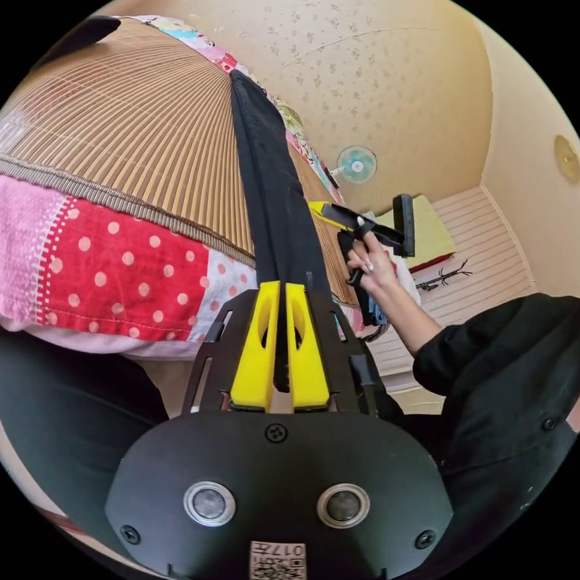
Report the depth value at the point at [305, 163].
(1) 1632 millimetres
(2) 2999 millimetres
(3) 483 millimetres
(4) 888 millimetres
(4)
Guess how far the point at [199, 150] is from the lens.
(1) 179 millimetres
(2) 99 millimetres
(1)
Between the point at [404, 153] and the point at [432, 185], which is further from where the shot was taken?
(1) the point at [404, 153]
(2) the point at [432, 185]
(2)
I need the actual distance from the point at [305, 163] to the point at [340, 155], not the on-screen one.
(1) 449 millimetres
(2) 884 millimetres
(2)
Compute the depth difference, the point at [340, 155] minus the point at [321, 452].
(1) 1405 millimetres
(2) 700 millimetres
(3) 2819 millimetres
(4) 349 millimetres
(1)
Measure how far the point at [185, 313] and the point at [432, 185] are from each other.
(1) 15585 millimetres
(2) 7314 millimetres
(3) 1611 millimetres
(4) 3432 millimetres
(4)
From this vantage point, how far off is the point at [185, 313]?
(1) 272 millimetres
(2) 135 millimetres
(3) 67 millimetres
(2)
